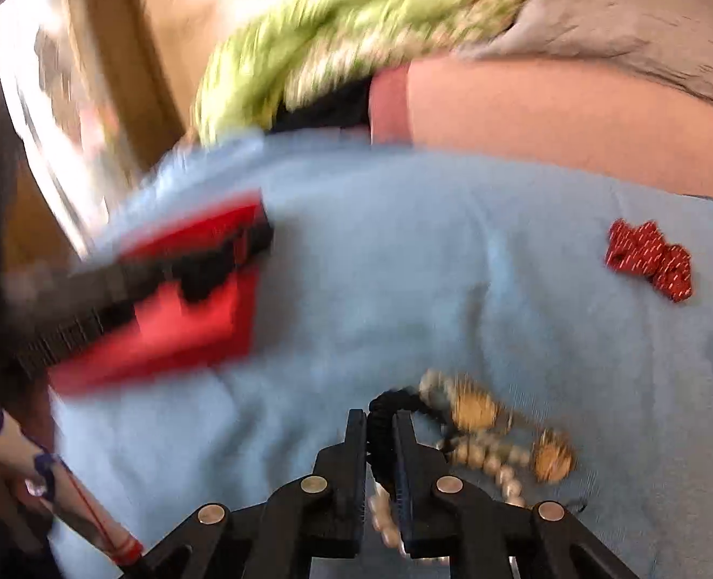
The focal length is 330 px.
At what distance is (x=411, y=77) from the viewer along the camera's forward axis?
49.7 centimetres

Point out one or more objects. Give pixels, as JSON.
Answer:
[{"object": "black hair tie", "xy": [388, 401]}]

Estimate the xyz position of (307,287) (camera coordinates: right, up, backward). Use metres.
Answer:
(-0.042, 0.002, -0.281)

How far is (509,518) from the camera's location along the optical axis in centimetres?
5.5

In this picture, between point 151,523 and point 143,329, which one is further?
point 143,329

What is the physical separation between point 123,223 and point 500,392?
675mm

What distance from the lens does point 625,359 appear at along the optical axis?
6.41 inches

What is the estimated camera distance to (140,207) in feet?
1.96

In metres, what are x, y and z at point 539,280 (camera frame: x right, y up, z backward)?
(0.143, 0.011, -0.234)

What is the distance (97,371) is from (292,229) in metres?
0.25

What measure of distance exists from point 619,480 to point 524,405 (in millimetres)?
73

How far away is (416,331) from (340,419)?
3.13 inches

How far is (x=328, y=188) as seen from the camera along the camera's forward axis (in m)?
0.44

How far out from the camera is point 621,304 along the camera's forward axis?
19.6cm

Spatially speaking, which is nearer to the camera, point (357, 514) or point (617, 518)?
point (357, 514)

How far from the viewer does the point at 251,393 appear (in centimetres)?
20.5

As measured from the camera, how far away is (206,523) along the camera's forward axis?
52mm

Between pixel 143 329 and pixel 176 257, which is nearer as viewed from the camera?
pixel 176 257
